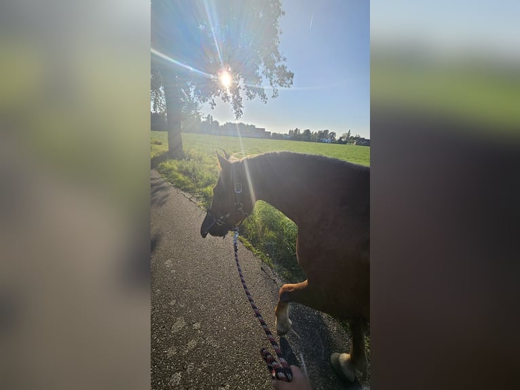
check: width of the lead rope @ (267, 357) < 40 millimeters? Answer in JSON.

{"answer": true}

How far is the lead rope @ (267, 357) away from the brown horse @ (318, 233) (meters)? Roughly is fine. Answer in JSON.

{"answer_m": 0.73}

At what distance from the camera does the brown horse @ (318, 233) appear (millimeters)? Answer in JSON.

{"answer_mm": 1663}

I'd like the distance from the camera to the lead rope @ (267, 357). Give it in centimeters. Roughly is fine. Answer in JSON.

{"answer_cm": 139}

